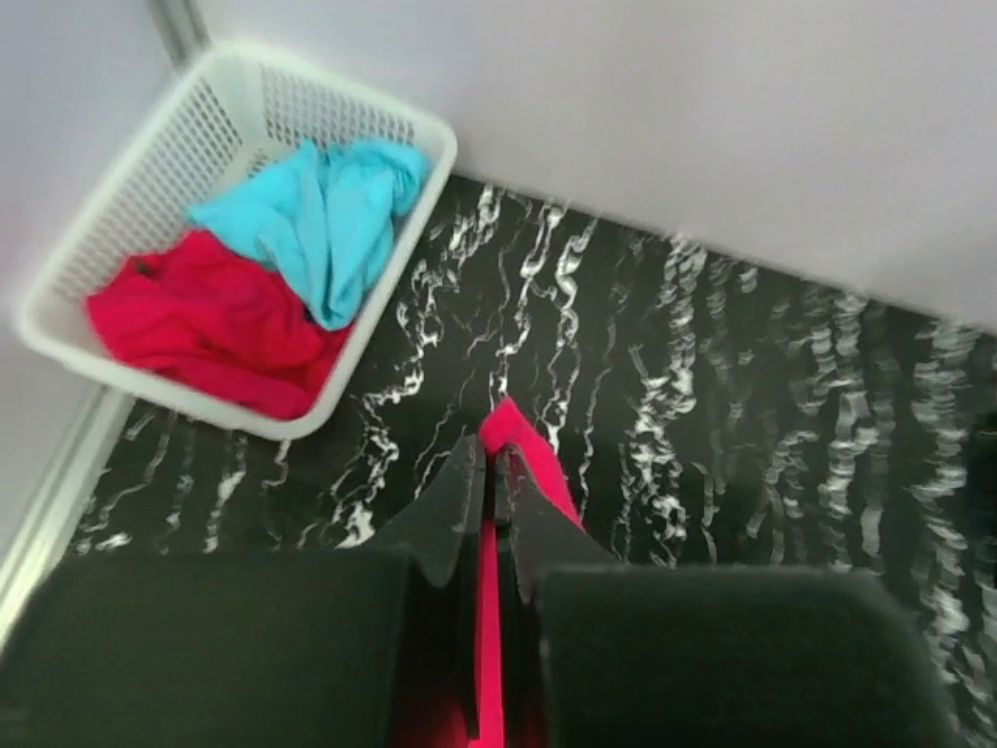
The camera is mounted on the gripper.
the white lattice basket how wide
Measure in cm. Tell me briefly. Roughly 26.6 centimeters.
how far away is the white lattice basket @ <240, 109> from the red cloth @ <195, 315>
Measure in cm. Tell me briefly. ~25.7 centimeters
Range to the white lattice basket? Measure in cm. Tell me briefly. Roughly 62.2 centimeters.
